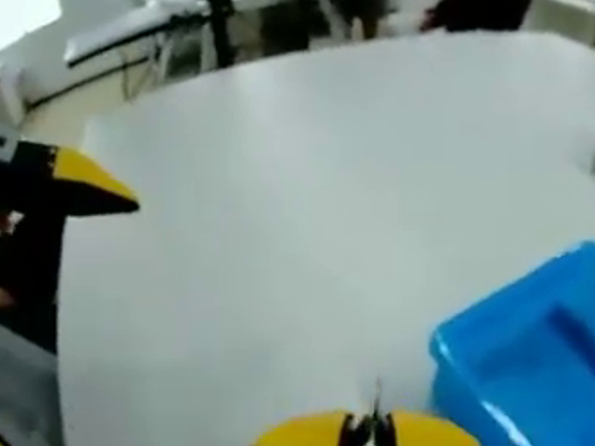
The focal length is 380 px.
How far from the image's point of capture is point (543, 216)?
26.2 cm

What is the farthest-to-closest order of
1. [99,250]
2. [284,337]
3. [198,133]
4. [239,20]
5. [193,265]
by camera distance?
[239,20], [198,133], [99,250], [193,265], [284,337]

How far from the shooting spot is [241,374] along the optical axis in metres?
0.199

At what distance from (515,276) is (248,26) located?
8.126 feet

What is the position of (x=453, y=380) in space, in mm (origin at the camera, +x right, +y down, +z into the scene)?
(61, 64, 135)

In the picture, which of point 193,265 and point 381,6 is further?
point 381,6

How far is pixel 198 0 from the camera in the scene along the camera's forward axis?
1.859 ft

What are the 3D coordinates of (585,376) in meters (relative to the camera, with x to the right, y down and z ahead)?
(0.156, 0.088, 0.156)

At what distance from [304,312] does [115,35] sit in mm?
619

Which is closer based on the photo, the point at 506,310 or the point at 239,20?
the point at 506,310

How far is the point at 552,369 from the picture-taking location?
16.5 centimetres

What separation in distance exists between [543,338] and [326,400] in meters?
0.130

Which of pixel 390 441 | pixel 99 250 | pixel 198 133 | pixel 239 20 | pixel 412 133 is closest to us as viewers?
pixel 390 441

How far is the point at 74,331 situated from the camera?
0.231 m

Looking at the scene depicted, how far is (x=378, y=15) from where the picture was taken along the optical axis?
6.599 feet

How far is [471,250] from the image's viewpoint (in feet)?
0.807

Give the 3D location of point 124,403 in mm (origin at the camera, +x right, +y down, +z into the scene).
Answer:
(-105, 103, 190)

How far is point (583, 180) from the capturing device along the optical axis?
29.0 cm

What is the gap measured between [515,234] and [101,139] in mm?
496

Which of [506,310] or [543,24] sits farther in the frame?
[543,24]

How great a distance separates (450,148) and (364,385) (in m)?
0.257

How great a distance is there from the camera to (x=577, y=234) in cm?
24.2
